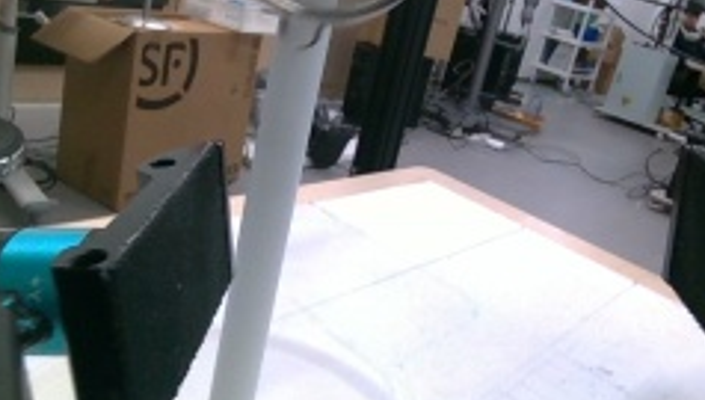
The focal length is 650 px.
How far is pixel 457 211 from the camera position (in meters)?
0.680

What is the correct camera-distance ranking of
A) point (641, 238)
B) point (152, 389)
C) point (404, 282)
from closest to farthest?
point (152, 389)
point (404, 282)
point (641, 238)

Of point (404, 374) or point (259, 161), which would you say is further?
point (404, 374)

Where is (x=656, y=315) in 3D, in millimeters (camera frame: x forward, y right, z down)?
(557, 267, 101)

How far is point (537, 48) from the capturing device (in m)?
5.309

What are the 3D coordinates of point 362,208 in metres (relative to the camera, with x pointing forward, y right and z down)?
(0.627, 0.011, 0.008)

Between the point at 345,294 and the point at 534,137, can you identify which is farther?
the point at 534,137

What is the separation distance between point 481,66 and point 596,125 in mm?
1378

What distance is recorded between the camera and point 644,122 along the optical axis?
16.177 ft

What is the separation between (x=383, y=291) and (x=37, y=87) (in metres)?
2.460

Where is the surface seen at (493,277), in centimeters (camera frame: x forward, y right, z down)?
(55.4, 12.2, 6.6)

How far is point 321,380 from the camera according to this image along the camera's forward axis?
1.191ft

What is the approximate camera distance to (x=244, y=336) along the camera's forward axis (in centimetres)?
26.4

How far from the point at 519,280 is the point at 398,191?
183 millimetres

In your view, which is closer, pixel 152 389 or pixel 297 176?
pixel 152 389

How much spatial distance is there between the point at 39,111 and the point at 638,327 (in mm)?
2467

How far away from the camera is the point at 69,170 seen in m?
1.943

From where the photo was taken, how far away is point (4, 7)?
1.727 meters

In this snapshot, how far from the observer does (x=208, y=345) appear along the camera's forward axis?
37.1cm

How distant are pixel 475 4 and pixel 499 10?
0.686ft

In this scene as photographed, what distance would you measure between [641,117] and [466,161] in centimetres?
254.9

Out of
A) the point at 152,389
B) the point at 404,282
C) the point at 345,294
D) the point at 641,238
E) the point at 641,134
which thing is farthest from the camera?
the point at 641,134

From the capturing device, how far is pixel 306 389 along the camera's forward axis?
0.354m
